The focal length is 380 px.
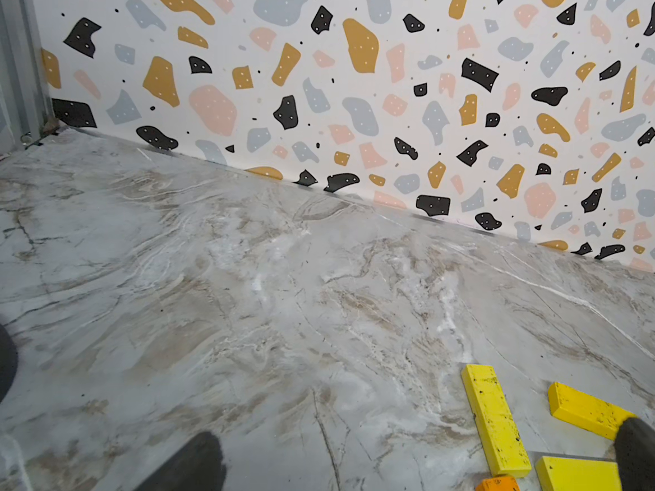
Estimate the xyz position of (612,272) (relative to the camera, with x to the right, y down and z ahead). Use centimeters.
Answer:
(46.8, 4.3, 54.2)

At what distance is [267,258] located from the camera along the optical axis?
419mm

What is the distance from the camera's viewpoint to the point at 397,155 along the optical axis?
1.775 ft

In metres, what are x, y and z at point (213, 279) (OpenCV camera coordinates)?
(-0.101, 0.029, 0.385)

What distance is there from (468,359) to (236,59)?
42.7 centimetres

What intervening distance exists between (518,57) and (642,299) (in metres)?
0.39

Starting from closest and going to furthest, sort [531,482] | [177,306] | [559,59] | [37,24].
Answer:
[531,482] → [177,306] → [559,59] → [37,24]

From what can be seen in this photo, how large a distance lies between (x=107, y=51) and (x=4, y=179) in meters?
0.17

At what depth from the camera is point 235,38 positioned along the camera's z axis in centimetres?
47.8

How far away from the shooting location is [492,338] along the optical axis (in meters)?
0.39

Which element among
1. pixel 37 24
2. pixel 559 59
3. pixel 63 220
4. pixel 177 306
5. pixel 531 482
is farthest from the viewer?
pixel 37 24

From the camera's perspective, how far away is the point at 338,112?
514mm

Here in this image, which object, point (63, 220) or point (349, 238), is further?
point (349, 238)

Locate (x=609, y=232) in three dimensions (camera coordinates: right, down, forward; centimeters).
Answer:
(49.2, -2.0, 57.7)

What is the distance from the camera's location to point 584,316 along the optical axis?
445mm

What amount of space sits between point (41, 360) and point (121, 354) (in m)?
0.04

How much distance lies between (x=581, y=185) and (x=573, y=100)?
13.8 cm

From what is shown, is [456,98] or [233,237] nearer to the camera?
[233,237]

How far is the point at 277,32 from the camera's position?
469 mm

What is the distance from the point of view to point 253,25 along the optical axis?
46.8 cm

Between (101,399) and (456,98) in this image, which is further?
(456,98)

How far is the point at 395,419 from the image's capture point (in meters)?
0.30

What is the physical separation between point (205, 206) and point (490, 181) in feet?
1.31
